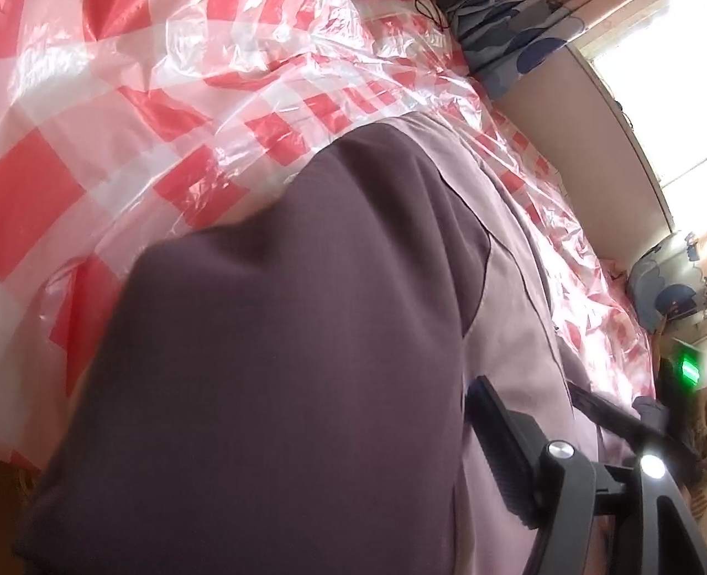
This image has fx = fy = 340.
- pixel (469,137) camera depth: 67.6 centimetres
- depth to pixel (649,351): 85.4 centimetres
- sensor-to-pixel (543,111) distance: 91.6 centimetres
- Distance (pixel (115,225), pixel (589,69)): 130.4 centimetres
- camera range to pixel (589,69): 75.9 centimetres
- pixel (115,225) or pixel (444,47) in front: pixel (115,225)
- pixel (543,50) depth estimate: 71.3 centimetres
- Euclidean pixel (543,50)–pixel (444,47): 33.0 centimetres
